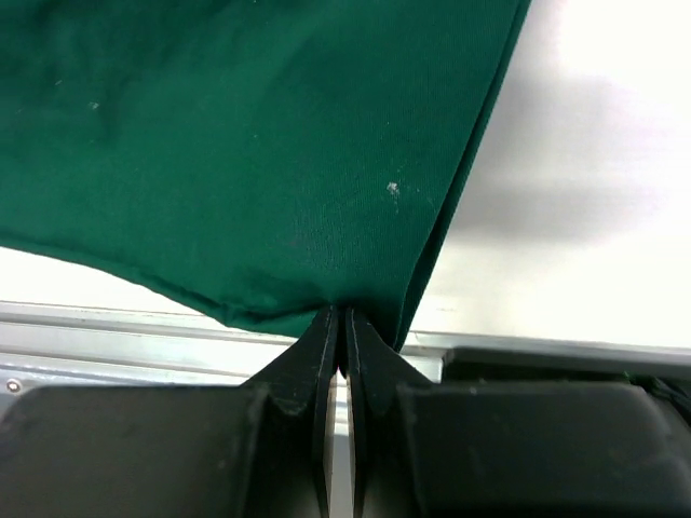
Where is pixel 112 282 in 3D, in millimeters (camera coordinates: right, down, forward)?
(-146, 16, 268)

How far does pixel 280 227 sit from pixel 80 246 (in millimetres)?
139

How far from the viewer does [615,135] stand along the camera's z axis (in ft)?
0.589

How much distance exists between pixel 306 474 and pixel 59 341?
310 millimetres

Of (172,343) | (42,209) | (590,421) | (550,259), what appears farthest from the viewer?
(172,343)

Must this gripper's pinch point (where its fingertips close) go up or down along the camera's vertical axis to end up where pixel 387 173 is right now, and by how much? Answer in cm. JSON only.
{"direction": "up", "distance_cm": 5.4}

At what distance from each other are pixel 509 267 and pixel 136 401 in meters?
0.207

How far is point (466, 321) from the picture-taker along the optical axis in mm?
232

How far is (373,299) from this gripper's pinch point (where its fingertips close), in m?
0.022

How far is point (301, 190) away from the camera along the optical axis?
0.191m

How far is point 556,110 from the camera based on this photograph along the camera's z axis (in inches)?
7.07

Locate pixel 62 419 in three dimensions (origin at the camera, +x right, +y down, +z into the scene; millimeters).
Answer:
(-21, 12, 32)

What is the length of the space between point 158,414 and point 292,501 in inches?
1.40

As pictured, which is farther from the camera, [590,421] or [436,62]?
[436,62]

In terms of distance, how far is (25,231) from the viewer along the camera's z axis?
0.255m

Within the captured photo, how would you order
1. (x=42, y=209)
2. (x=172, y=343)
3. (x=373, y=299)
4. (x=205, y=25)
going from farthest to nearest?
(x=172, y=343) → (x=42, y=209) → (x=205, y=25) → (x=373, y=299)

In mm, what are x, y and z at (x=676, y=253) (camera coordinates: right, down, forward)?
(155, -2, 196)

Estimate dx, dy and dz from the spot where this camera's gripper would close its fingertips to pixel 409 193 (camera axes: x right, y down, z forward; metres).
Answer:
(0.031, -0.045, 0.028)

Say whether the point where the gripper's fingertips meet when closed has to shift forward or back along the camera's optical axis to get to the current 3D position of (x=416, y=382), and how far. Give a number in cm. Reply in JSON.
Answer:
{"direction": "back", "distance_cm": 6.8}

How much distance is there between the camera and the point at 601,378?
0.213 m

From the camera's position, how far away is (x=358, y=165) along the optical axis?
0.180 m

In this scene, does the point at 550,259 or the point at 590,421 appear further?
the point at 550,259

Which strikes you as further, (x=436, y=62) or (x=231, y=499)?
(x=436, y=62)

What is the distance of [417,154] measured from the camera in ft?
0.580

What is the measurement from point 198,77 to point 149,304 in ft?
0.481

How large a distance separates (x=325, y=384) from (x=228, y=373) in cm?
21.0

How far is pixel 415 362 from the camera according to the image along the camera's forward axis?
24.5 cm
